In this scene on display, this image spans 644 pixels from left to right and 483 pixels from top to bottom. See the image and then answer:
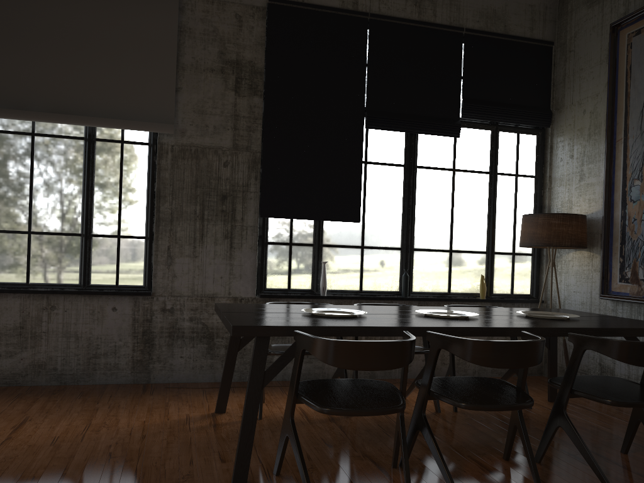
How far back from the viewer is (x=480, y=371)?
7137 mm

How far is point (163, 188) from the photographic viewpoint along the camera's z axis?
6.12 m

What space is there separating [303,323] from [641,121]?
177 inches

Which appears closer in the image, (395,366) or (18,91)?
(395,366)

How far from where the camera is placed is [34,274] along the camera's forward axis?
5.90m

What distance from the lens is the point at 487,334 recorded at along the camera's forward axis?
398cm

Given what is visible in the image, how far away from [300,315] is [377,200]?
9.64ft

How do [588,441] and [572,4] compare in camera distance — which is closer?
[588,441]

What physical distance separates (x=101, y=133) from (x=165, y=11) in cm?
149

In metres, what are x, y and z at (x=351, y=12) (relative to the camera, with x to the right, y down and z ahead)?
(0.35, -2.93, 6.63)

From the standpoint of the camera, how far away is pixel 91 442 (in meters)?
4.18

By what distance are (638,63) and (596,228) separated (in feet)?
6.02

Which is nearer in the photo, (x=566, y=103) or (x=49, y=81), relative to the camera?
(x=49, y=81)

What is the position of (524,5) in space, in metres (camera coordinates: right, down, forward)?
(2.62, -3.29, 7.23)

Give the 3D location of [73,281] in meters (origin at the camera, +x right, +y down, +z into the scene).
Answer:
(-2.67, 0.24, 5.99)

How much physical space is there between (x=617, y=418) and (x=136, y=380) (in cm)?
494

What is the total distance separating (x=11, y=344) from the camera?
5755 mm

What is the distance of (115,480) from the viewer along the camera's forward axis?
351 centimetres

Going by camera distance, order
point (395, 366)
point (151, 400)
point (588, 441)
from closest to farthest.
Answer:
point (395, 366) → point (588, 441) → point (151, 400)

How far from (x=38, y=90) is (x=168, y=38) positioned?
1.46 metres

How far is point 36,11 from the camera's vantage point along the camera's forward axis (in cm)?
573

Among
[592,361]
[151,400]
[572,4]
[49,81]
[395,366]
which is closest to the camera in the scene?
[395,366]

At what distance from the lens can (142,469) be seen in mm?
3700
